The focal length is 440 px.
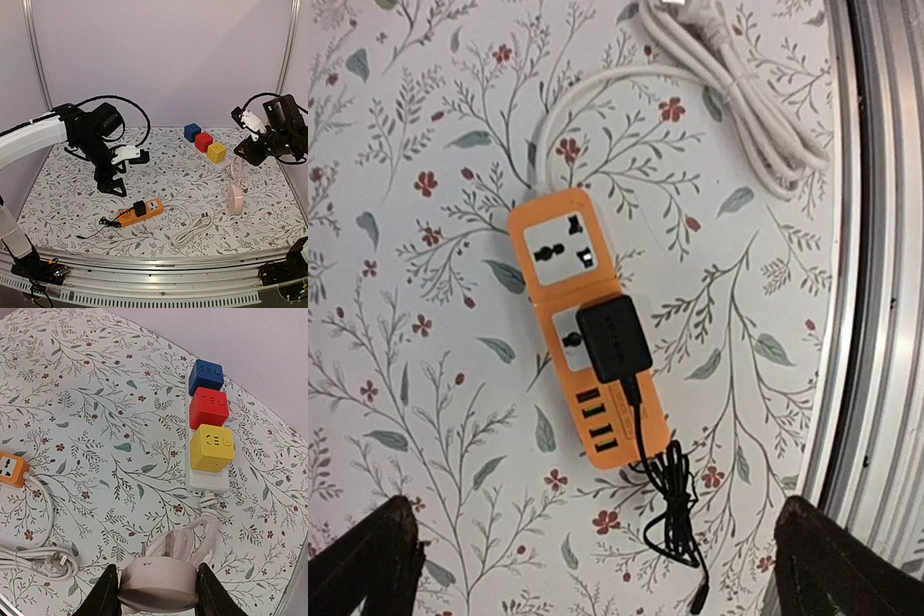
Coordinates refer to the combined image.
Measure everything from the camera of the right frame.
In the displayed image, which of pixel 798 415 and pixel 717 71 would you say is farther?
pixel 798 415

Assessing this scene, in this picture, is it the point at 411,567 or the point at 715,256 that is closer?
the point at 411,567

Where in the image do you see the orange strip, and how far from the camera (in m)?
(564, 368), 0.237 m

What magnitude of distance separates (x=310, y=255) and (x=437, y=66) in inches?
6.37

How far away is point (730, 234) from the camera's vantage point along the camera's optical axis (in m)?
0.271

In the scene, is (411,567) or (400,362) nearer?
(411,567)

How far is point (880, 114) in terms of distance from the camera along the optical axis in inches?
10.81

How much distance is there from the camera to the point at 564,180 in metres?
0.265

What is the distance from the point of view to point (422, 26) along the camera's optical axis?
0.255 m

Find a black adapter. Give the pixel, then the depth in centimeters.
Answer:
(609, 337), 21.1 centimeters

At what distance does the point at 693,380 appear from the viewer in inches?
10.72

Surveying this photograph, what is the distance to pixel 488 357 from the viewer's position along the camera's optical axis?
0.871 ft

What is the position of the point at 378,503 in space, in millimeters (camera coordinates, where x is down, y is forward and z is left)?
(144, 264, 172)

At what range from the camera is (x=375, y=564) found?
0.226ft

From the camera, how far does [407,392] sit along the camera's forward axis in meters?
0.263

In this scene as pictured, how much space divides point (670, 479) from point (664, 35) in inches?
11.11

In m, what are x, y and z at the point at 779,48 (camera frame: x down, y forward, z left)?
(-0.190, 0.269, -0.123)

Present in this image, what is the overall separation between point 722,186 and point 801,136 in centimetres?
7.3

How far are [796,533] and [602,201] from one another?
22.1cm
